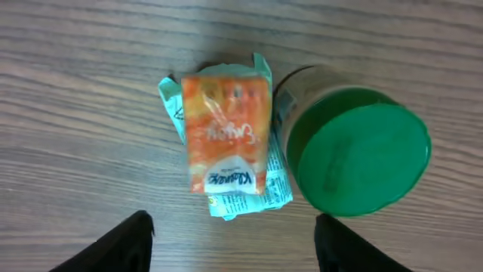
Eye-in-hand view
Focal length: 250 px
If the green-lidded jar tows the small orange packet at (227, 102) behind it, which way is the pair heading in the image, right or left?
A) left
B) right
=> B)
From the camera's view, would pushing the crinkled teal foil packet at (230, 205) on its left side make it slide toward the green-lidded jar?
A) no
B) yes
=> B)
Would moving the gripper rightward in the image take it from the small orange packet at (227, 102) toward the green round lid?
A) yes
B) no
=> A)
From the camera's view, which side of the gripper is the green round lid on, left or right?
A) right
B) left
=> A)
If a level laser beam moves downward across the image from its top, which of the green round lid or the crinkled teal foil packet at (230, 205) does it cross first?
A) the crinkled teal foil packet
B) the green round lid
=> B)
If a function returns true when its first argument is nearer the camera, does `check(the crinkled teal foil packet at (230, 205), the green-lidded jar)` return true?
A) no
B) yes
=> A)
